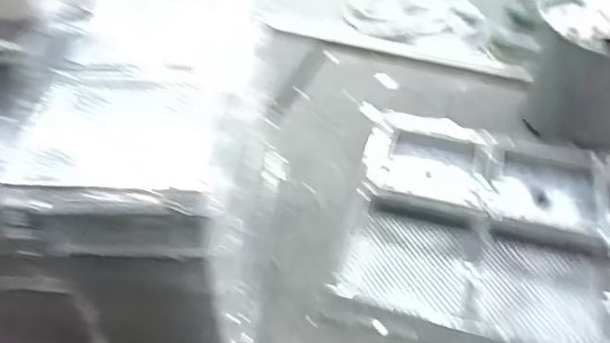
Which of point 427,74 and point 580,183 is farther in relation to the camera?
point 427,74

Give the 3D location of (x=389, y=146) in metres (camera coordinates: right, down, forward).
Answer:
(0.117, -0.034, 0.734)

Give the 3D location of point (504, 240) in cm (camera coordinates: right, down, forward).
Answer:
(24.1, 8.3, 64.1)

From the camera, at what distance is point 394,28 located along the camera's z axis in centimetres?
101.7

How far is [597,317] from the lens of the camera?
22.34 inches

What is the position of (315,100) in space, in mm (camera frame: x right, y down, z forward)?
(18, -116, 877)

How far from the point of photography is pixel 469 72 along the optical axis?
0.938m

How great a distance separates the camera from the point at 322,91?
89.3 cm

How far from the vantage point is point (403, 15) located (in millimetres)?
1027

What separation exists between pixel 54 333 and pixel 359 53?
0.695m

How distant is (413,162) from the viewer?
0.730 metres

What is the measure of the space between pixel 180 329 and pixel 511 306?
35.8 cm

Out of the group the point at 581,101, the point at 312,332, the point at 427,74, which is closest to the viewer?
the point at 312,332

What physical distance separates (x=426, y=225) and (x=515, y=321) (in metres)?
0.147

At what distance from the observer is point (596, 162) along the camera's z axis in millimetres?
696

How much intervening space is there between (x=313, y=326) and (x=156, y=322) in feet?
0.594

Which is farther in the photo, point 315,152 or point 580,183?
point 315,152

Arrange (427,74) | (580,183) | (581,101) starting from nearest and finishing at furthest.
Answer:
(580,183) < (581,101) < (427,74)

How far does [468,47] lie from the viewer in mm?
996

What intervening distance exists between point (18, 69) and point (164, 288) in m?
0.211

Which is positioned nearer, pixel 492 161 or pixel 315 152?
pixel 492 161

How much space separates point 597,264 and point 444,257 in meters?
0.173

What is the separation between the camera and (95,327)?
41.6cm
